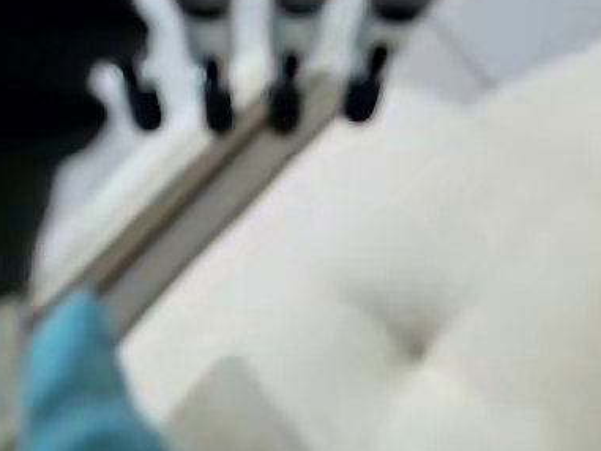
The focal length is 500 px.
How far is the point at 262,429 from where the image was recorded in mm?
297

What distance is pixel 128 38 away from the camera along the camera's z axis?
2.42 inches

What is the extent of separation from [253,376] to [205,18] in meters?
0.245

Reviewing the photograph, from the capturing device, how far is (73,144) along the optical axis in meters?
0.068

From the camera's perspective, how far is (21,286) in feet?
0.290

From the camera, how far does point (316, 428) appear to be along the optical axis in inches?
11.89

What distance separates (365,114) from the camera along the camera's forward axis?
136 millimetres

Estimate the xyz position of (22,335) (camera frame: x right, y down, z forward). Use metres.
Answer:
(-0.057, 0.022, 0.099)

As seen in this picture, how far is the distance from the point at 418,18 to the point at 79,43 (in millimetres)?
75

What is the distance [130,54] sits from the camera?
0.212ft

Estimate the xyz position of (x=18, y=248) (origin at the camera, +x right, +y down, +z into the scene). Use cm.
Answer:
(-4.7, 0.4, 8.0)

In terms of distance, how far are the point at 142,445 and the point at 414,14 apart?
6.16 inches

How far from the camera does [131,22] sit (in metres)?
0.060

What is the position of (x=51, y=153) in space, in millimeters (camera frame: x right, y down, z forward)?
(-34, -10, 65)

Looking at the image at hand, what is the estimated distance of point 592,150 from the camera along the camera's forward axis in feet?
1.176
